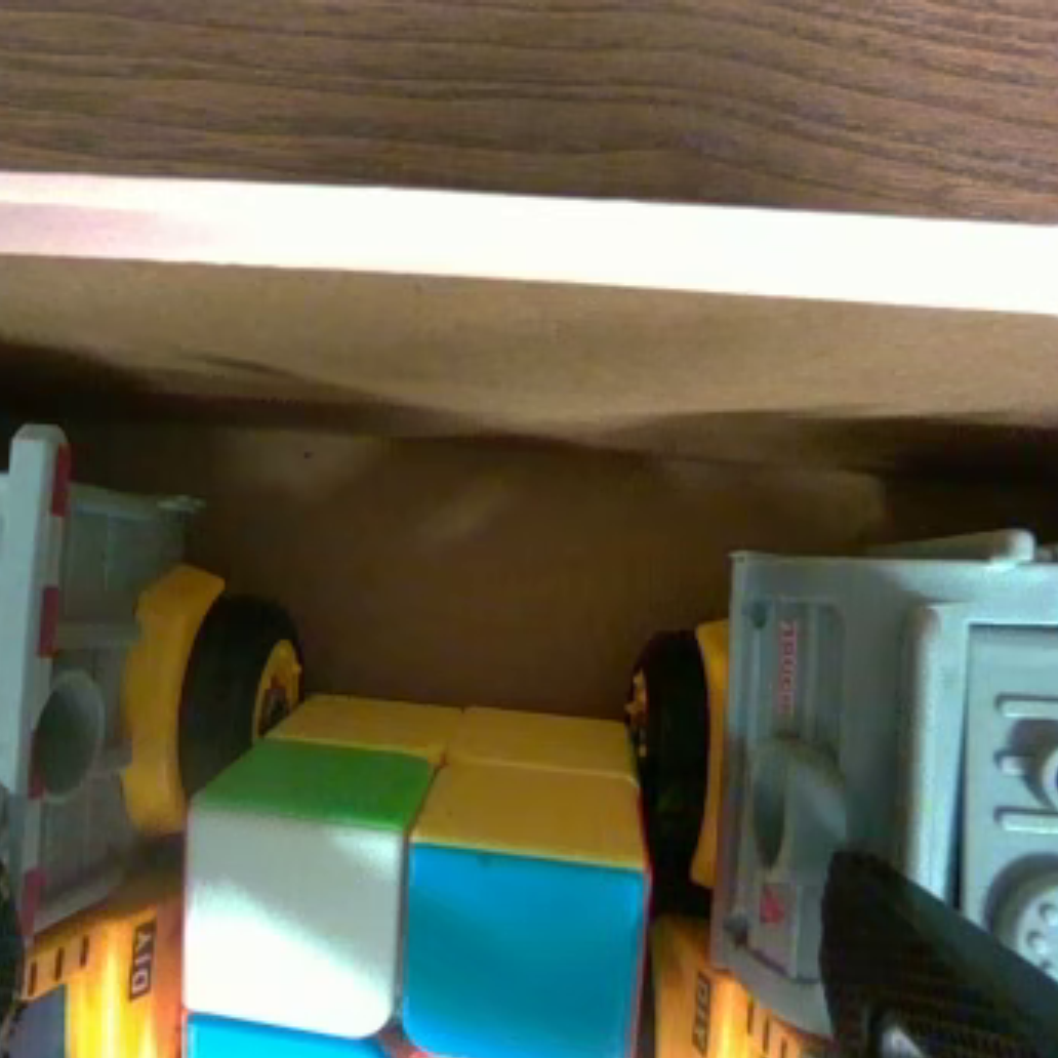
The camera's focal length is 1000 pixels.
Is the coloured cube at <296, 841> too wide for the robot's fingers, which open to 0.5 in?
[A] No [B] Yes
Answer: B
Please say which way the coloured cube at <296, 841> must be moved horizontally for it to be centred in this photo.
[A] left [B] right
Answer: B
